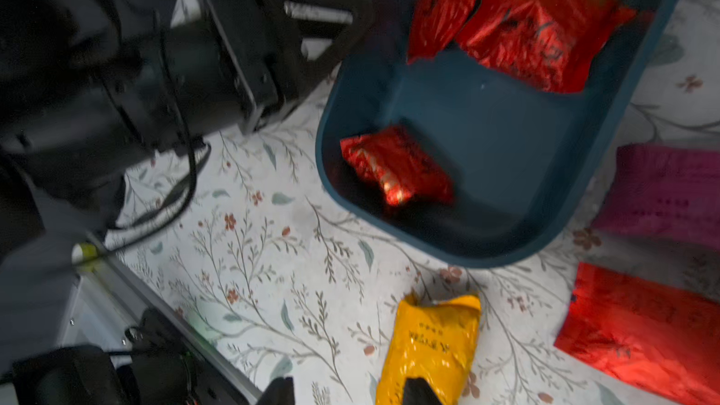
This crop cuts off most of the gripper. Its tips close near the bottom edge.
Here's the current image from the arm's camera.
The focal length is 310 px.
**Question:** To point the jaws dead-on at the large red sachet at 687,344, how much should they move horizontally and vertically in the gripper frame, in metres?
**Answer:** 0.170 metres right and 0.036 metres down

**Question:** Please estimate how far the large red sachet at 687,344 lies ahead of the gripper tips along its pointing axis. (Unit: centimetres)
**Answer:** ~5.2 centimetres

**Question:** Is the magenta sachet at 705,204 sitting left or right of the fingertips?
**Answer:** right

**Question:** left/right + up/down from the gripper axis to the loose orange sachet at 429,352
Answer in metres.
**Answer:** 0.049 metres right and 0.074 metres down

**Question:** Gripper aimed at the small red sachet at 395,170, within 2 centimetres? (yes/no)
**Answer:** no

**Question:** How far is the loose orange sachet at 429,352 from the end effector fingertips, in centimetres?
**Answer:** ~11.9 centimetres

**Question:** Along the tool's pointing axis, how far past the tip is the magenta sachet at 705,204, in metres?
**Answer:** ~0.075 metres

